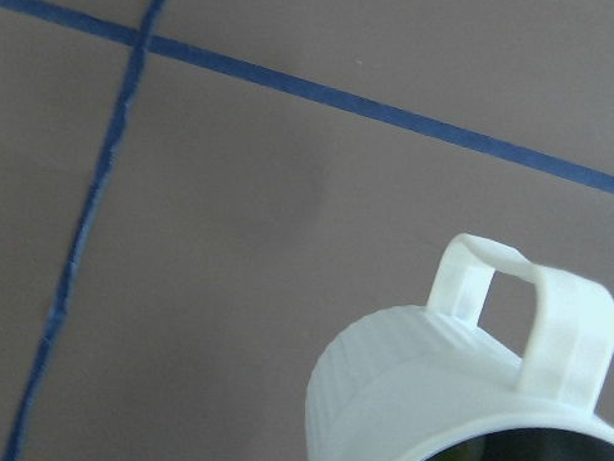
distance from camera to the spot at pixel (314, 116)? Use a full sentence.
The distance from the camera to the spot at pixel (314, 116) is 33.2 cm.
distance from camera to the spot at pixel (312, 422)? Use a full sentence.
The distance from the camera to the spot at pixel (312, 422) is 19.3 cm.
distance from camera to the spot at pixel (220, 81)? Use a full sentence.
The distance from the camera to the spot at pixel (220, 81) is 32.4 cm.
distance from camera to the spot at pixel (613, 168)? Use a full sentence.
The distance from the camera to the spot at pixel (613, 168) is 35.2 cm.
